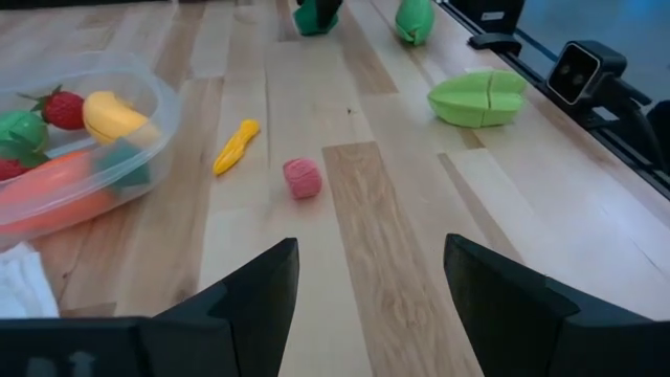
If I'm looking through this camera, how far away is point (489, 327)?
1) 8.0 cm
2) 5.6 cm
1)
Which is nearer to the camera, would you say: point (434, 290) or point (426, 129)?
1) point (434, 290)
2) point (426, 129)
1)
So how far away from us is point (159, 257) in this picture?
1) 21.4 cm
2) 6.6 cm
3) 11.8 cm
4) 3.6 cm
1)
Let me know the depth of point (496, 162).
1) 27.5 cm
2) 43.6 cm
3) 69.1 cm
1)
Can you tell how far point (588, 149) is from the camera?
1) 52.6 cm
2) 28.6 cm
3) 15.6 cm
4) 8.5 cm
2)
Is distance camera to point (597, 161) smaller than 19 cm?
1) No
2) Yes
1)
